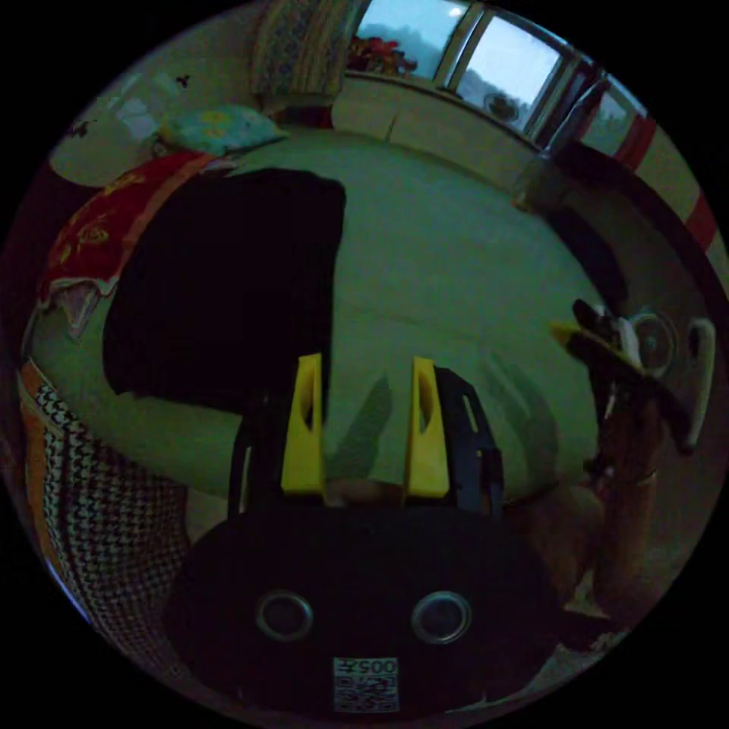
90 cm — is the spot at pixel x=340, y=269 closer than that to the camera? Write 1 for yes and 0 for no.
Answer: 1
